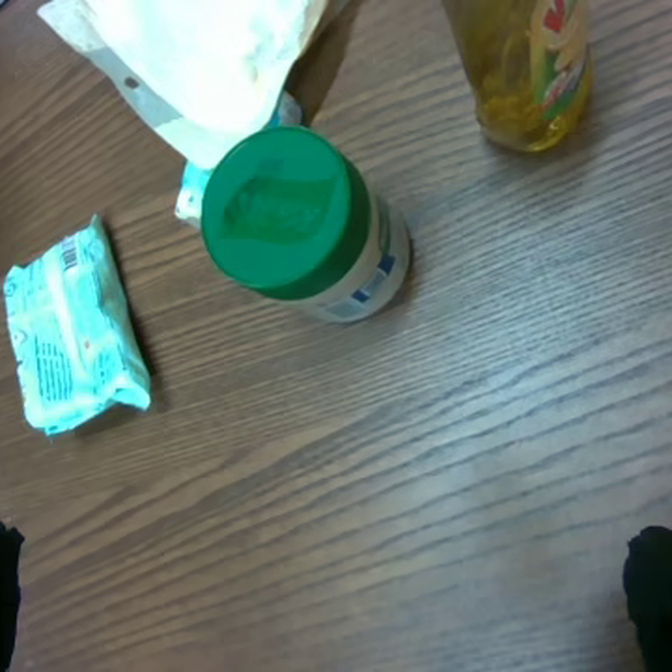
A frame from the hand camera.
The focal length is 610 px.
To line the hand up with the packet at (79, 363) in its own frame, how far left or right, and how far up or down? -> left: 14.7 centimeters, down: 8.5 centimeters
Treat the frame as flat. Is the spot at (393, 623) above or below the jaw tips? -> below
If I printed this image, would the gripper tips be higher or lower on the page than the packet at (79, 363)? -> lower
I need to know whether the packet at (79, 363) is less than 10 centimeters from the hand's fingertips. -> no
